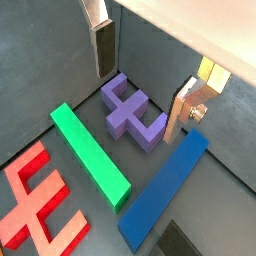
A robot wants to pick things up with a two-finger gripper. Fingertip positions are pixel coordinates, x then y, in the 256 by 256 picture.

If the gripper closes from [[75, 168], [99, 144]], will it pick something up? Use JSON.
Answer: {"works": true}

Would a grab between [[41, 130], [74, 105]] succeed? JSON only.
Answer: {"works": false, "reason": "off_balance"}

